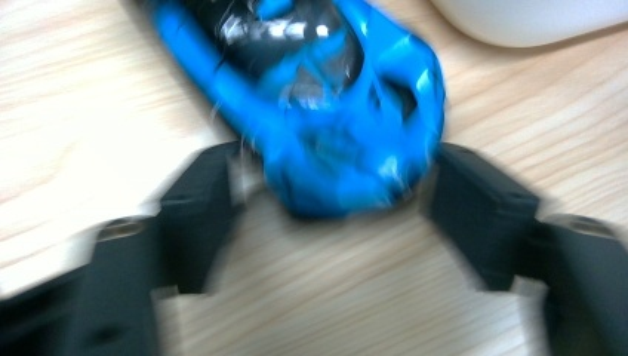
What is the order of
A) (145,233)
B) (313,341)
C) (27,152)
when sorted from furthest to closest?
(27,152)
(313,341)
(145,233)

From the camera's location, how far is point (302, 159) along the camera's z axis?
8.6 cm

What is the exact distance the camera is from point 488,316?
93 mm

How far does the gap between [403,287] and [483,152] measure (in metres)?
0.055

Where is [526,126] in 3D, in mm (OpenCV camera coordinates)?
(77, -19, 116)

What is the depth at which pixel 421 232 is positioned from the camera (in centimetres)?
10.2

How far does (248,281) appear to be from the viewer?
0.097 metres

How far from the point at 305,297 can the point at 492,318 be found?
0.054 meters

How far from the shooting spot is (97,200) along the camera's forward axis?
107mm

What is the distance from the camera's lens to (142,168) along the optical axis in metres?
0.112

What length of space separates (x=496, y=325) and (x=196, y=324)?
87 mm

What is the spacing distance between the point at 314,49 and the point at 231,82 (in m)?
0.025

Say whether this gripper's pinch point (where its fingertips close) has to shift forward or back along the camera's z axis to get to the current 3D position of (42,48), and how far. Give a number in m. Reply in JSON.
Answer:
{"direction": "forward", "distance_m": 0.025}

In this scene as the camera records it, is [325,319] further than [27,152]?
No

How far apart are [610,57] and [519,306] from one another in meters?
0.109

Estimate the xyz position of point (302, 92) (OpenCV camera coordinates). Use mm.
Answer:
(-3, -24, 90)

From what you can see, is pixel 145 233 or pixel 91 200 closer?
pixel 145 233

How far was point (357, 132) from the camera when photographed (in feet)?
0.286

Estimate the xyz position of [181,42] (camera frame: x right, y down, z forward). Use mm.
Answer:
(-39, -40, 95)

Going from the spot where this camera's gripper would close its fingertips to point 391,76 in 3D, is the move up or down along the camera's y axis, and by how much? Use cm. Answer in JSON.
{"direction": "up", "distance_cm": 2.4}

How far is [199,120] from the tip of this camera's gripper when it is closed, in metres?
0.051

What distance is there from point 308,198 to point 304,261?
0.024m

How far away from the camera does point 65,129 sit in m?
0.118

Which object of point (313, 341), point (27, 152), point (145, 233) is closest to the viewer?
point (145, 233)

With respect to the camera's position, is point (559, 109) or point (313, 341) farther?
point (559, 109)

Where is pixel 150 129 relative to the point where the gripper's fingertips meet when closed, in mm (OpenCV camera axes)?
(-65, -13, 10)

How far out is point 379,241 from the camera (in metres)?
0.101
